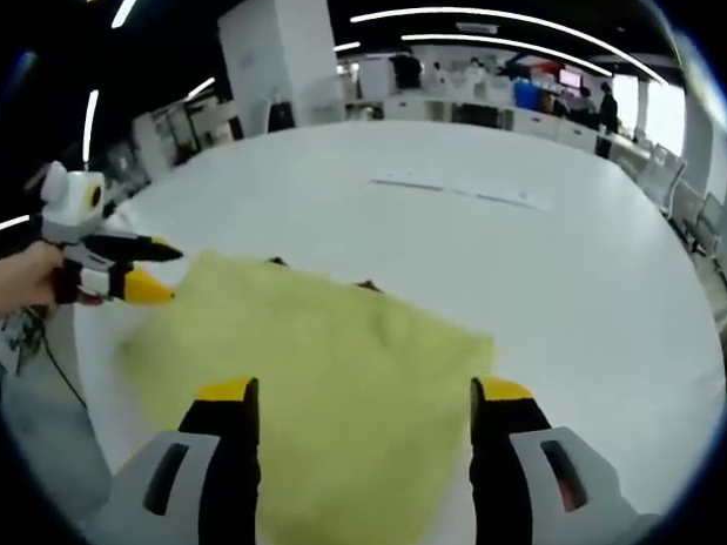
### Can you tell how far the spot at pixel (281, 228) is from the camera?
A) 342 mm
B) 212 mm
A

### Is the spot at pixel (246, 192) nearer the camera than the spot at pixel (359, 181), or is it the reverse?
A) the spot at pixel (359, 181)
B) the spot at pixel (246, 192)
A

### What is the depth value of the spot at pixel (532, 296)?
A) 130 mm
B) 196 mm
B

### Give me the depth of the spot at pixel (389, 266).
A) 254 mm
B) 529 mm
A

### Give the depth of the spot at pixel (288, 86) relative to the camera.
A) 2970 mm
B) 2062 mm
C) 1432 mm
B

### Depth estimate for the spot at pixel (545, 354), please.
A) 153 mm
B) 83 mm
A

